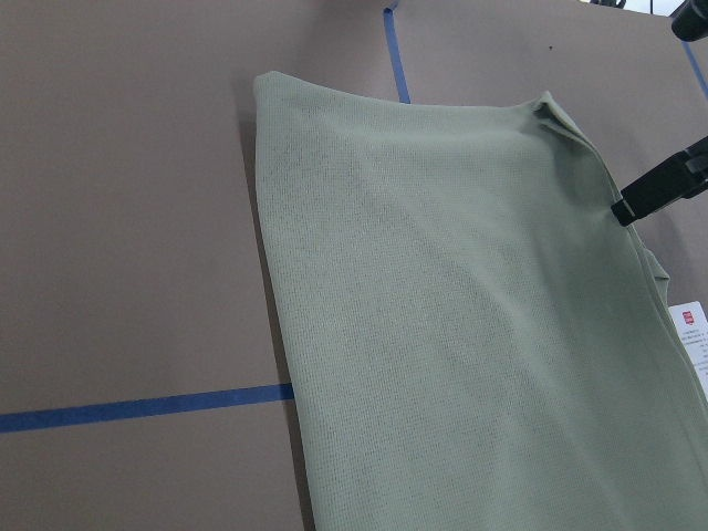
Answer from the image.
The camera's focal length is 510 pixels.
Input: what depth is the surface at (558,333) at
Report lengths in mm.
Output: approximately 404 mm
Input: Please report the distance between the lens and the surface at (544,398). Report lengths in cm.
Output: approximately 37.9 cm
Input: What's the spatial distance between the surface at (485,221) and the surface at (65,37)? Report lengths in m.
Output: approximately 0.351 m
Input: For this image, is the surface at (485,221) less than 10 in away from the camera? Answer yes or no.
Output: no
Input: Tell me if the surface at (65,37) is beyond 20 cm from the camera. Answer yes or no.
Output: yes
